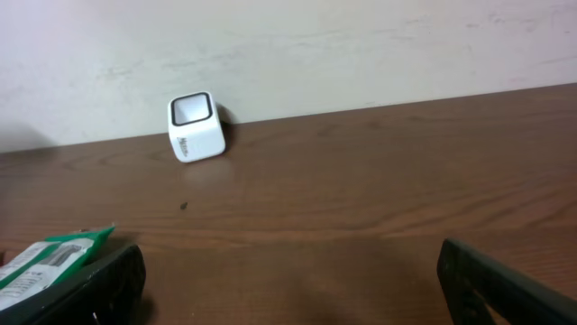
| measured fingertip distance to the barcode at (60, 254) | 32.2 centimeters |
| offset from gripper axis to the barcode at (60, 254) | 23.8 centimeters left, 14.4 centimeters down |
